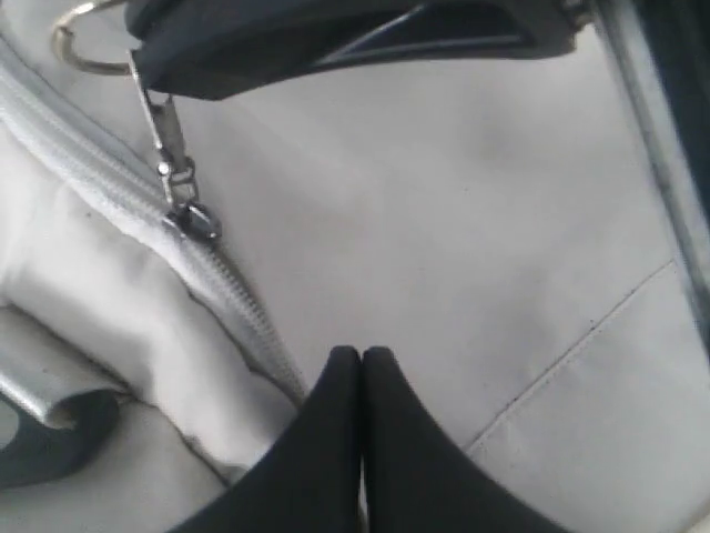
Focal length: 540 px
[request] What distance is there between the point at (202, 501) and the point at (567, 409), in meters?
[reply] 0.125 meters
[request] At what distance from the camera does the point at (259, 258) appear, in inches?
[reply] 7.6 inches
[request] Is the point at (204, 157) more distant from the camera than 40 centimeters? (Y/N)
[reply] N
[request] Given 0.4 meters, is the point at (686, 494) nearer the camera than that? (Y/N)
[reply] Y
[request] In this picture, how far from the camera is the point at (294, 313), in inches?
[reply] 7.5 inches
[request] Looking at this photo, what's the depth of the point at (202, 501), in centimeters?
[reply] 16.1 centimeters
